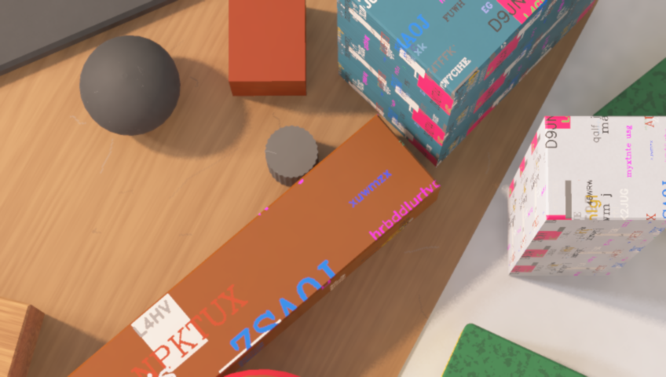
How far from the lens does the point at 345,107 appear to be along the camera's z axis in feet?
3.104

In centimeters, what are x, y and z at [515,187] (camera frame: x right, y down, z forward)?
(7.5, 0.0, 89.3)

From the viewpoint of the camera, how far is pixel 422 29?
0.781 m

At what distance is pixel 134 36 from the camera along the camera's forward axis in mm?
921

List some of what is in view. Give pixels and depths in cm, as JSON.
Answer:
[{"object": "block", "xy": [267, 47], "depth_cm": 91.6}, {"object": "box", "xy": [587, 195], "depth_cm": 75.6}]

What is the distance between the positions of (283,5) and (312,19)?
0.035m

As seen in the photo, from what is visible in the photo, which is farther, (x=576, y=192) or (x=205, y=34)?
(x=205, y=34)

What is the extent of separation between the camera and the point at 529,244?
826 millimetres

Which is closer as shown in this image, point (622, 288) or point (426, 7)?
point (426, 7)

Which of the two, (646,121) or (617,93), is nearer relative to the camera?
(646,121)

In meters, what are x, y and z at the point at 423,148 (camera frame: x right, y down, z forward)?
(0.039, -0.017, 0.928)

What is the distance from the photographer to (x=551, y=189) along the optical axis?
756mm

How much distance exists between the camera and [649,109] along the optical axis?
91.8cm

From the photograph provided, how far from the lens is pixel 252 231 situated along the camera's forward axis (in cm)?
89.9

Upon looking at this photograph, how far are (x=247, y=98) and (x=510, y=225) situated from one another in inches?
5.04

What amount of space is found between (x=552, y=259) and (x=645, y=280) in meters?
0.076

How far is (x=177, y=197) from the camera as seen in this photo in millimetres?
941

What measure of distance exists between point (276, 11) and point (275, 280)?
115mm
